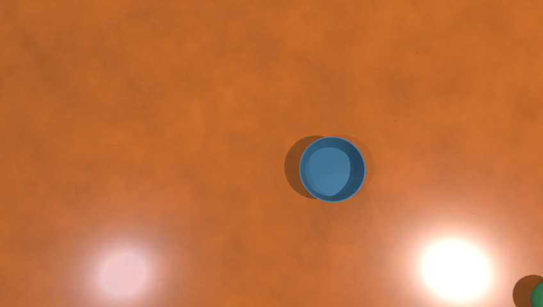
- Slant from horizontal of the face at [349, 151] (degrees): 71
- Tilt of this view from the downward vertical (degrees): 8
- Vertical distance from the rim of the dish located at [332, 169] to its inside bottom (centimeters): 2.1
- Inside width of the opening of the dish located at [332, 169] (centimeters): 6.4
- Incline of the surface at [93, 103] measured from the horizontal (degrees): 0
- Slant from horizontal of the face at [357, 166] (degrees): 71
